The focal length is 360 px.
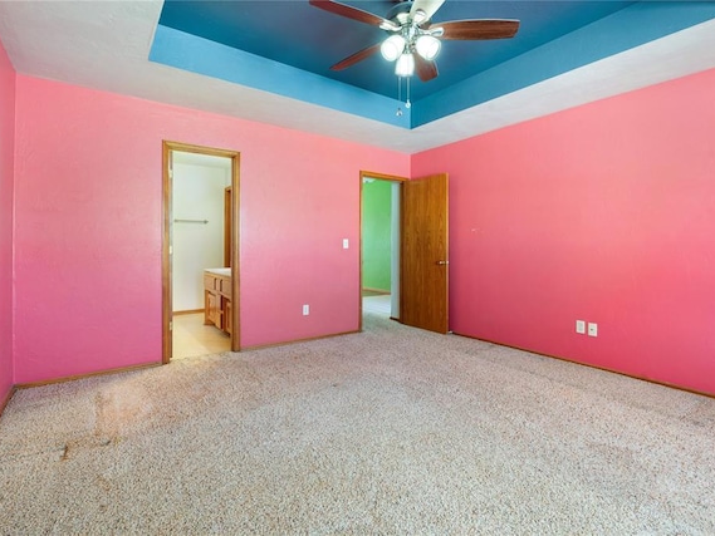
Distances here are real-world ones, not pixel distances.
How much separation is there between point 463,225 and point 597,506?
3.23 m

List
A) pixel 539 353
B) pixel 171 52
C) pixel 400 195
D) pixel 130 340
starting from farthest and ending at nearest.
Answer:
pixel 400 195 > pixel 539 353 > pixel 130 340 > pixel 171 52

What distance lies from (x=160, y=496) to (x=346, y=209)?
3.39 metres

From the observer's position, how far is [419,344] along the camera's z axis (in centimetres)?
392

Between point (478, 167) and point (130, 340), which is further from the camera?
point (478, 167)

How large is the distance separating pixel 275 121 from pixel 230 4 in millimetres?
1317

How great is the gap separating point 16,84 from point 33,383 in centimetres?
220

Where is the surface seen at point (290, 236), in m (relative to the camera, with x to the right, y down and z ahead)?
(-0.74, -0.35, 3.92)

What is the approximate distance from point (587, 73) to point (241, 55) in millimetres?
2634

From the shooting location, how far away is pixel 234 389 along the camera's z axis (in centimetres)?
262

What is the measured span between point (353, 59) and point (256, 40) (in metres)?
0.85

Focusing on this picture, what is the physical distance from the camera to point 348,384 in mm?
2749

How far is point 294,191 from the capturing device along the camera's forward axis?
393 centimetres

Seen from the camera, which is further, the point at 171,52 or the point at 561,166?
the point at 561,166

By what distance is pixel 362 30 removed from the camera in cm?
263

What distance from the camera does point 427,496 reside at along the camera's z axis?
151cm

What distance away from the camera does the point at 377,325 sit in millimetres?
4875

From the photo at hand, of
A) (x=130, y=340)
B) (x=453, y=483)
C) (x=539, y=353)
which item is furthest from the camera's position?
(x=539, y=353)

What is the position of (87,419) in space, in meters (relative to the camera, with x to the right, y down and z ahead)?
(-1.63, 0.92, 2.13)

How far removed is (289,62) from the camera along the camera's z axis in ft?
10.0

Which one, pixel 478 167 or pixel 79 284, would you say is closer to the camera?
pixel 79 284

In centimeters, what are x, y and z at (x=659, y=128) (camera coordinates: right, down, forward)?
(232, -108, 282)

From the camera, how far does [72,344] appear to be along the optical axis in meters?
2.78
